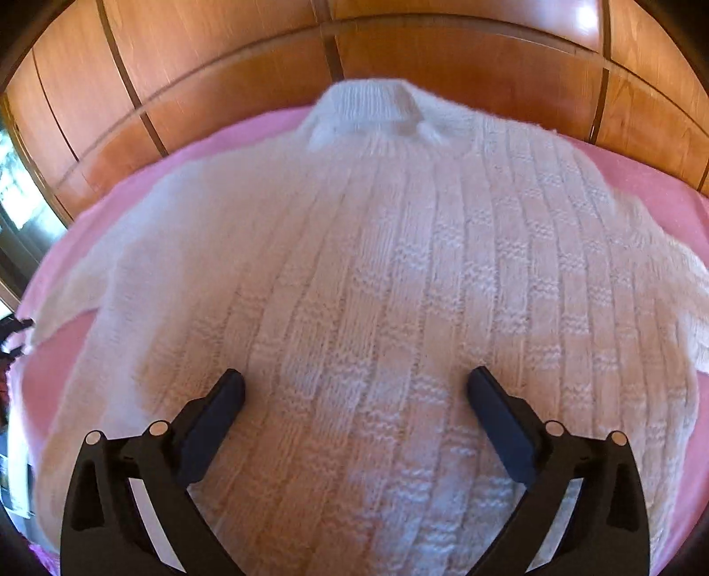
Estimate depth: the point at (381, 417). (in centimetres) 9.2 centimetres
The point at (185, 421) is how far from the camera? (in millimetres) 67 millimetres
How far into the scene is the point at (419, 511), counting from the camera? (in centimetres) 7.0 centimetres
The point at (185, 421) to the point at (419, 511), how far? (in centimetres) 8.4 centimetres
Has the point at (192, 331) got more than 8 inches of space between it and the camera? no
